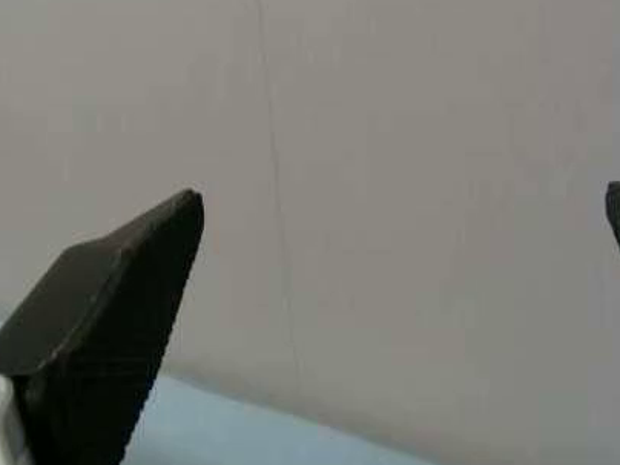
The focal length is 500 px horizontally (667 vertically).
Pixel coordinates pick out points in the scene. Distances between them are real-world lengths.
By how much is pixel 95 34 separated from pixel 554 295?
0.615 m

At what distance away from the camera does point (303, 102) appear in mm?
563

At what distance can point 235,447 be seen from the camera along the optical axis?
28.65 inches

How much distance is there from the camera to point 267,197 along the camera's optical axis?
625 mm

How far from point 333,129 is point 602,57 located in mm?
273

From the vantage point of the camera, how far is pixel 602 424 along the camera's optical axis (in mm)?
505

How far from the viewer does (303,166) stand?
588 millimetres

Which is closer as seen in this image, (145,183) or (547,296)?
(547,296)

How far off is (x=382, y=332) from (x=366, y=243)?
0.297 feet

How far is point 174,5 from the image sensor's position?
610 mm

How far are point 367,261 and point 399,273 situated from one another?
40mm

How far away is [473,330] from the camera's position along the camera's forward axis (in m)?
0.557

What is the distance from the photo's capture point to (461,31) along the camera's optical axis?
0.462 metres

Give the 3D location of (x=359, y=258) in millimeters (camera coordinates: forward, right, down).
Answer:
(597, 61, 22)

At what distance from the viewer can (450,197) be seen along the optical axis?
51.7 cm

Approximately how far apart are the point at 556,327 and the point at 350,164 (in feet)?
0.837

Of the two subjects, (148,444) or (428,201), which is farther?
(148,444)

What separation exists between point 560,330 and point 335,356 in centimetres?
28.2

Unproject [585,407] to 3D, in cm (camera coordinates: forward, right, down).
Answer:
(51.1, 29.4, 14.0)

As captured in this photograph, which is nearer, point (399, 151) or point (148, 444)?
point (399, 151)

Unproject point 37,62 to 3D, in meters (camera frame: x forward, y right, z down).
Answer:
(0.754, -0.389, -0.185)
